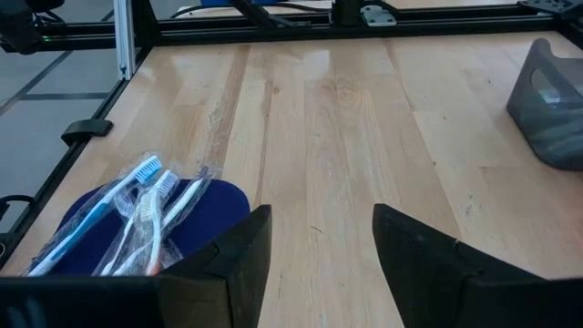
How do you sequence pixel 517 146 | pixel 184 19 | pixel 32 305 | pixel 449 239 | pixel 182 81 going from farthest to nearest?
pixel 184 19 > pixel 182 81 > pixel 517 146 > pixel 449 239 > pixel 32 305

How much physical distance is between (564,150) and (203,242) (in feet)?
1.217

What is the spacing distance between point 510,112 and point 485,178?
0.408 ft

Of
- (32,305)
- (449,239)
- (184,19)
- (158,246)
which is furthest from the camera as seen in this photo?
(184,19)

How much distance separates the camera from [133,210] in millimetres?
277

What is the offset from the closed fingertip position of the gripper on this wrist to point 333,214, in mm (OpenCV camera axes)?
(29, 29, 177)

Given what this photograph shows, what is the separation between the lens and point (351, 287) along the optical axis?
0.240m

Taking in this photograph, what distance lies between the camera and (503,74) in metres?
0.429

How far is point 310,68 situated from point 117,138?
0.292 meters

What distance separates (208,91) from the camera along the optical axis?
43.6cm

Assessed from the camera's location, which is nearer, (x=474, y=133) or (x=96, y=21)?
(x=474, y=133)

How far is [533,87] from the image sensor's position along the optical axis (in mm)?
325

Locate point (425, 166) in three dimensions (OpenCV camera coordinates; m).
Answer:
(0.145, 0.001, 0.321)

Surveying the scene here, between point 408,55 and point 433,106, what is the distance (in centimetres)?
13.5

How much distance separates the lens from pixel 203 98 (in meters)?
0.424

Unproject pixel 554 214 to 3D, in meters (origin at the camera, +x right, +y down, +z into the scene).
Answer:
(0.246, 0.046, 0.274)

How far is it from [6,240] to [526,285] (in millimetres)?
394

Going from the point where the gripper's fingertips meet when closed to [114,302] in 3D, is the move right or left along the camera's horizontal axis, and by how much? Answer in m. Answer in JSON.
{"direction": "left", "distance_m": 0.032}

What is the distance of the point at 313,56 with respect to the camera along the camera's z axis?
19.24 inches

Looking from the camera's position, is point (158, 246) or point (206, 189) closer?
point (158, 246)

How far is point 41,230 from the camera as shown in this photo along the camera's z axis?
0.946ft

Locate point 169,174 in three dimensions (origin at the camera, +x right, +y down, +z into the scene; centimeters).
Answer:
(-12.8, 0.9, 30.7)

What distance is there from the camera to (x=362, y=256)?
0.843ft

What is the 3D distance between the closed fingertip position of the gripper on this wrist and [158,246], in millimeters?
197

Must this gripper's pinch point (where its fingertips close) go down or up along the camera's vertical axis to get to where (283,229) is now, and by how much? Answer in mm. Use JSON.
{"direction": "down", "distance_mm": 42}

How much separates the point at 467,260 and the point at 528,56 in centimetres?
38.3

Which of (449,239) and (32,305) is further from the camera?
(449,239)
